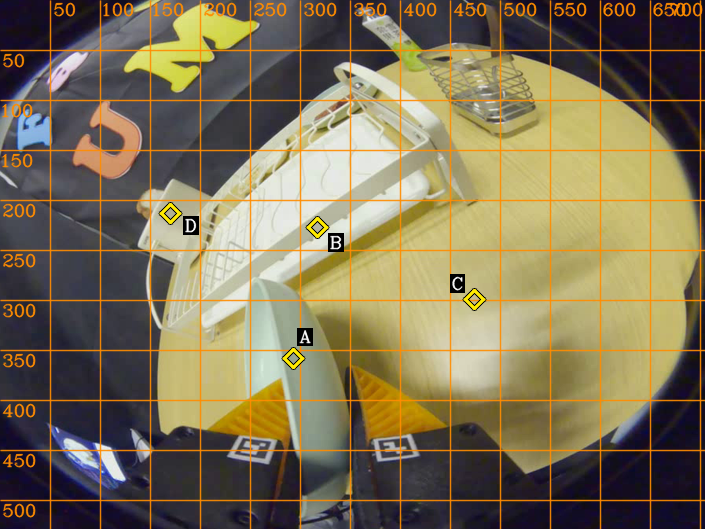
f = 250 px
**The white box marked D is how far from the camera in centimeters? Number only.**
45.2

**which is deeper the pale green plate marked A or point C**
point C

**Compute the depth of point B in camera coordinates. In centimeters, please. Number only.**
17.7

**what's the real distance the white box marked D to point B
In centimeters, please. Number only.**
48.0

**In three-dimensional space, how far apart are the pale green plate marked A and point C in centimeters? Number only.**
12.3

